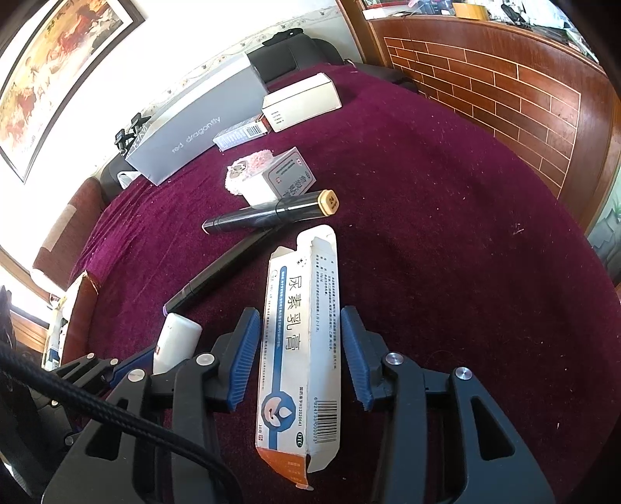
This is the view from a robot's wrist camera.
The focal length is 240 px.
(1) What's the distance to point column 406, row 185 from the camera position? Round it.
Solution: approx. 0.16 meters
(2) How much farther from the camera is point column 359, row 152 than the open-ended ointment carton seen at column 299, row 349? Round it.
Solution: approx. 0.10 meters
(3) whats closer to the camera point column 130, row 240 or point column 263, row 262
Solution: point column 263, row 262
